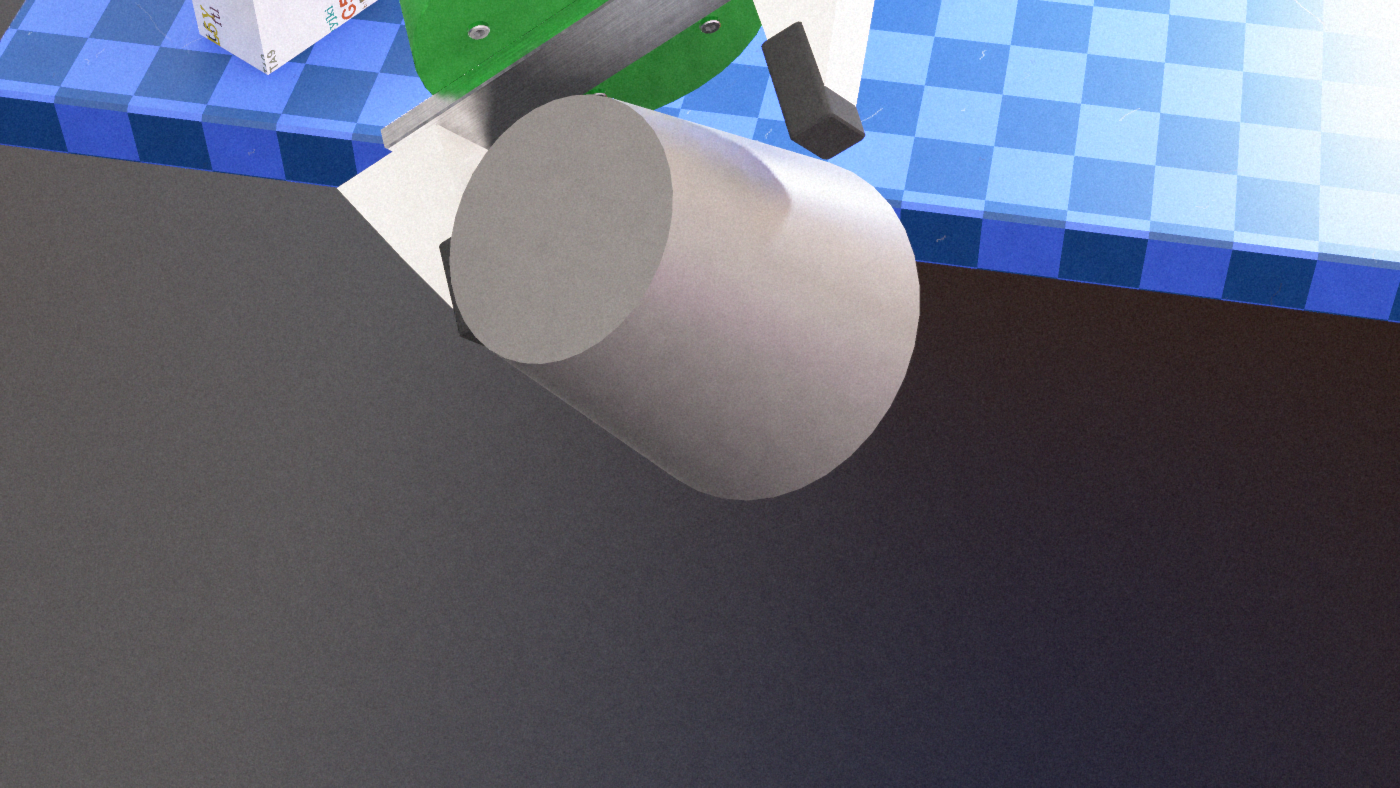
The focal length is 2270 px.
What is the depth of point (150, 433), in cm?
193.4
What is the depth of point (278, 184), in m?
2.14
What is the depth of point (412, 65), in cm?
88.8
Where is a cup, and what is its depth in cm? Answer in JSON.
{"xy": [689, 290], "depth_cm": 44.5}
